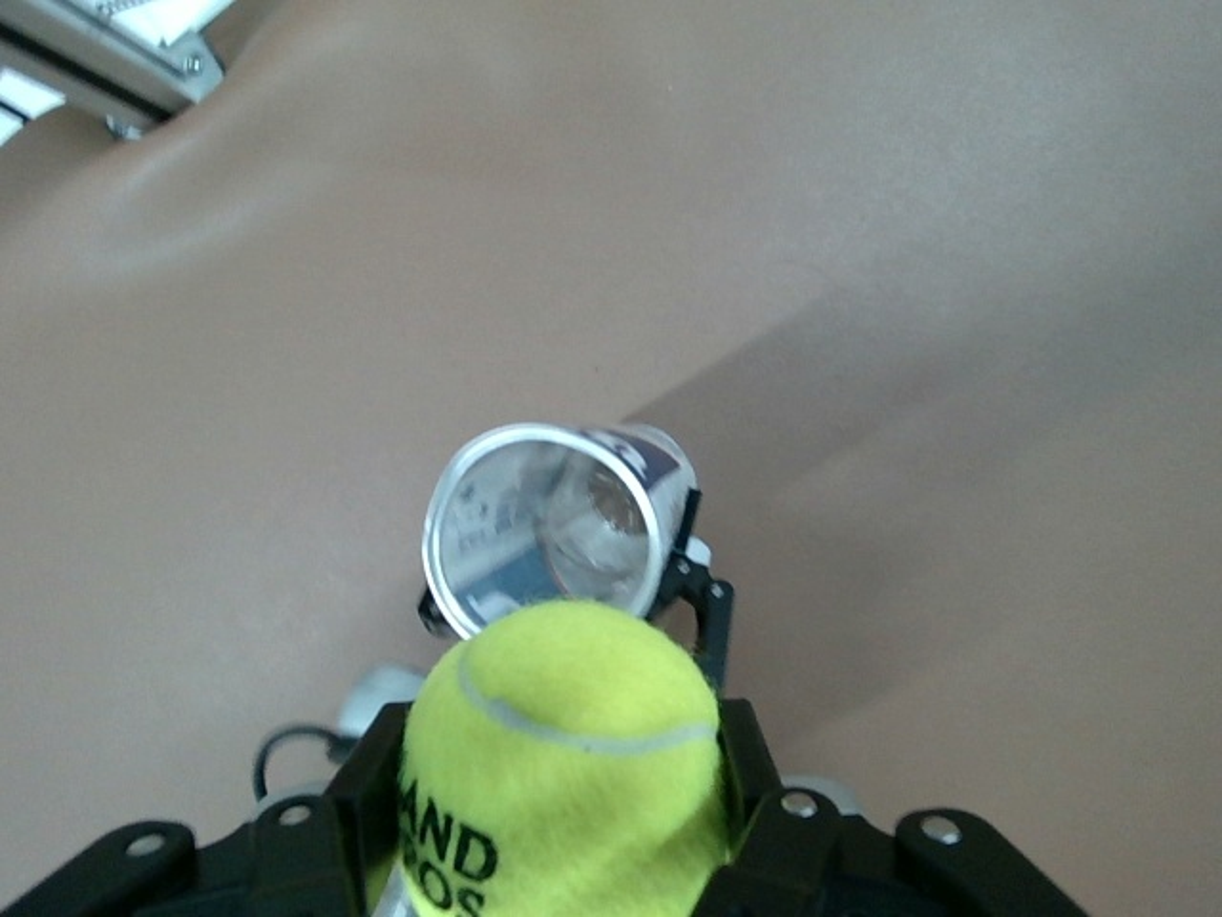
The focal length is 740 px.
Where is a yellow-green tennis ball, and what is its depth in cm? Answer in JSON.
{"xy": [562, 788], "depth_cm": 11.2}
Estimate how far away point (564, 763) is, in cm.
11.4
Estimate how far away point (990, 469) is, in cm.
40.9
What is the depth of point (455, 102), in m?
0.426
